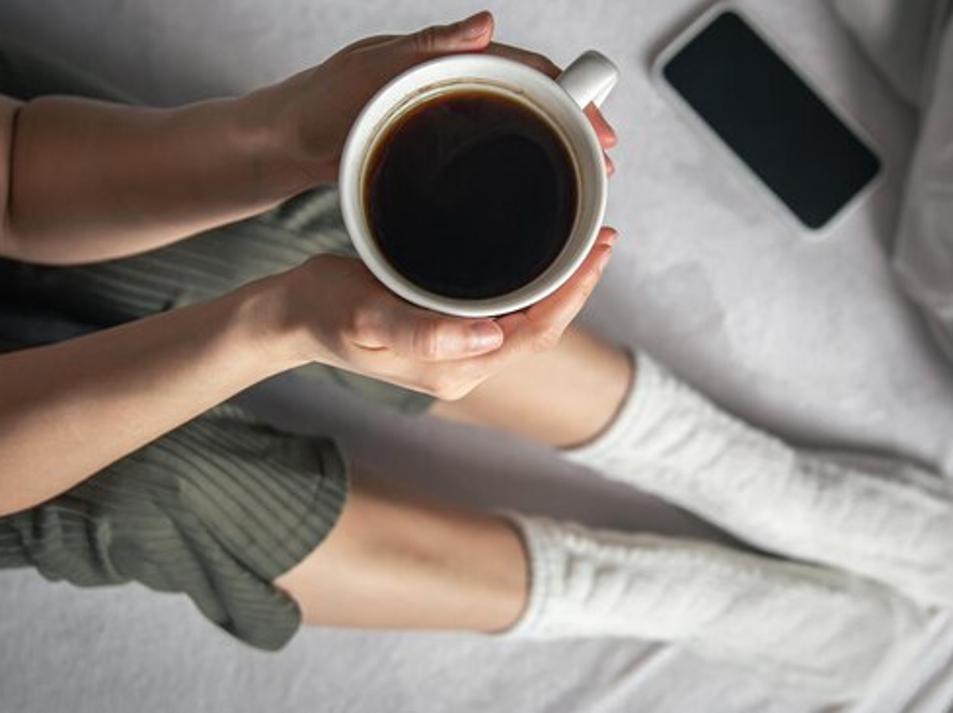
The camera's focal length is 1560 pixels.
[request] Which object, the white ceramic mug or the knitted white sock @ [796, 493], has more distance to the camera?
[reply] the knitted white sock
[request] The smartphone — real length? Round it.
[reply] 0.14 metres
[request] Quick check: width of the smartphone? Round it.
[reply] 0.06 metres
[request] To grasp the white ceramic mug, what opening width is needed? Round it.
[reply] 0.10 metres
